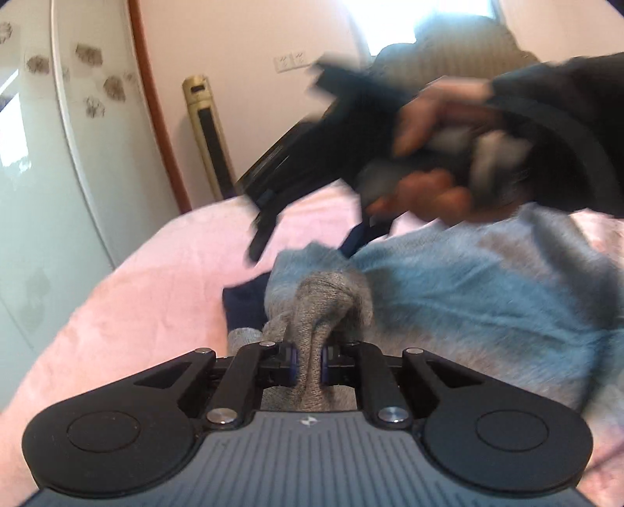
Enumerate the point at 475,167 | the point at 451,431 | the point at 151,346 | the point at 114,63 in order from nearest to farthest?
the point at 451,431 < the point at 475,167 < the point at 151,346 < the point at 114,63

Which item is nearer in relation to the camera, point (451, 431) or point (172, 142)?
point (451, 431)

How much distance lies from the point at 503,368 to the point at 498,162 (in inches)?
4.93

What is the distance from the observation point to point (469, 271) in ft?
0.735

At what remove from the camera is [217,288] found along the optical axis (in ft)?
1.168

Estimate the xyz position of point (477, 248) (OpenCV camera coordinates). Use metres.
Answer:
(0.161, -0.012, 0.243)

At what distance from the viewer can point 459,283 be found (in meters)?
0.217

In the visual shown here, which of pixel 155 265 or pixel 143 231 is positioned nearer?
pixel 155 265

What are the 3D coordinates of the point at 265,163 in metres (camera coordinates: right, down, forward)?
(-0.029, -0.069, 0.198)

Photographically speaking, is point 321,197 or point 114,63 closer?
point 321,197

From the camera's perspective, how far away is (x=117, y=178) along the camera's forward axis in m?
0.936

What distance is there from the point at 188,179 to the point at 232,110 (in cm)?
43.3

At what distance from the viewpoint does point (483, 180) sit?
0.128 m

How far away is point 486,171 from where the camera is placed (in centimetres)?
12.5

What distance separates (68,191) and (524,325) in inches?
39.49

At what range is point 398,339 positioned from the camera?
19.4 cm

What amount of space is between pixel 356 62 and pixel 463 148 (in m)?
1.479

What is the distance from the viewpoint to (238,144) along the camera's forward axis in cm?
139.5

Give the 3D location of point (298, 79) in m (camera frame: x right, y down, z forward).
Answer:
(-0.039, -0.909, 1.273)

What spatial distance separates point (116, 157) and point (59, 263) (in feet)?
1.832

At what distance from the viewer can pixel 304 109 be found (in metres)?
1.338

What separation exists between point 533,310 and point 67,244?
0.946 metres

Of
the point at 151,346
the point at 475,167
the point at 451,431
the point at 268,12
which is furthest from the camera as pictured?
the point at 268,12
